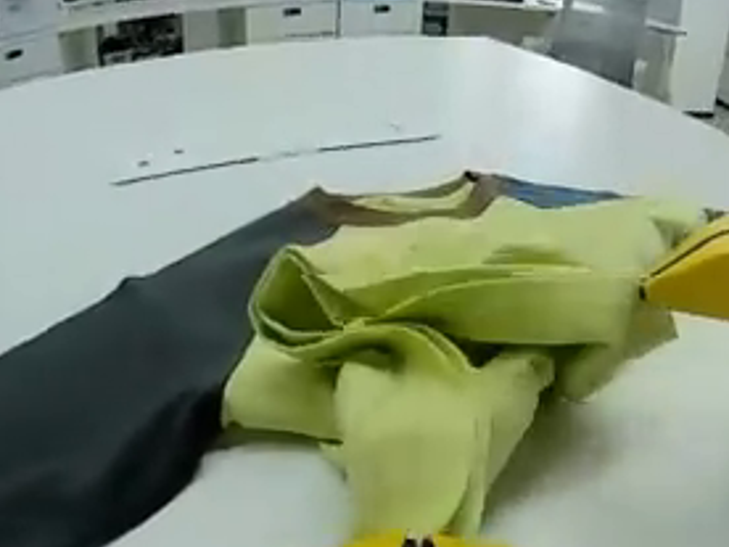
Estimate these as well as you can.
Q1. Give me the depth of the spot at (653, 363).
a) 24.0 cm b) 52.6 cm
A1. a)

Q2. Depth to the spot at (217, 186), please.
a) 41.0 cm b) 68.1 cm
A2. a)

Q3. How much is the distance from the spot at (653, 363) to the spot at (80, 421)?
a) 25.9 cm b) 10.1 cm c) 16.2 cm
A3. a)

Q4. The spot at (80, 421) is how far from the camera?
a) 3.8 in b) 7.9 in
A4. b)

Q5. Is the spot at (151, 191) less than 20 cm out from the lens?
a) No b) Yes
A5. a)

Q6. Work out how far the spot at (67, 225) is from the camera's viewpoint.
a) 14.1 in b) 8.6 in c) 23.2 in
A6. a)

